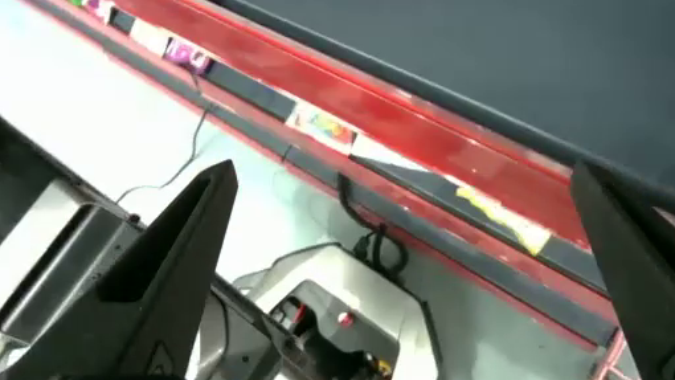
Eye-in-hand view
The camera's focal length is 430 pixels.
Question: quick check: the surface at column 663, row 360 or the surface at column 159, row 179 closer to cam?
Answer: surface at column 663, row 360

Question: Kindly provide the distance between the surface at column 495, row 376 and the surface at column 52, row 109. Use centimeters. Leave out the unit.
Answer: 179.0

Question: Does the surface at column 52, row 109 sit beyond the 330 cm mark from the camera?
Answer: No.

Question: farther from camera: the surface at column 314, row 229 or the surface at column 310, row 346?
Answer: surface at column 314, row 229

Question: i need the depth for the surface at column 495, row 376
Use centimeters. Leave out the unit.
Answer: 102.3

